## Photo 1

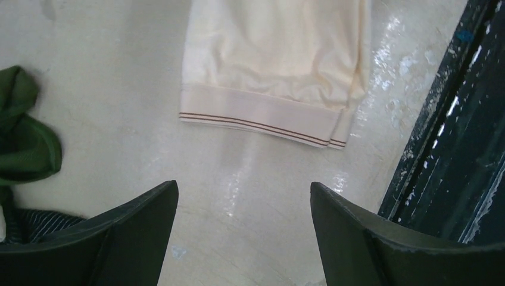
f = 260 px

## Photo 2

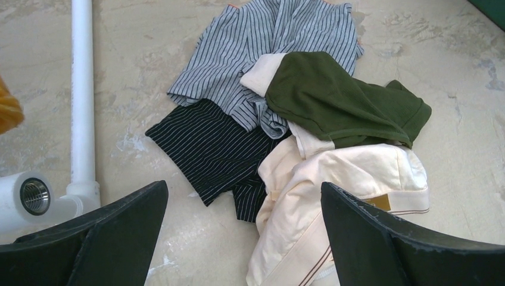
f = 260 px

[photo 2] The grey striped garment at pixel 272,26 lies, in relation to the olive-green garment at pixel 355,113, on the left side of it in the image.
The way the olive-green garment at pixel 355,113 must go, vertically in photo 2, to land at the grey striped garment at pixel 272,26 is up.
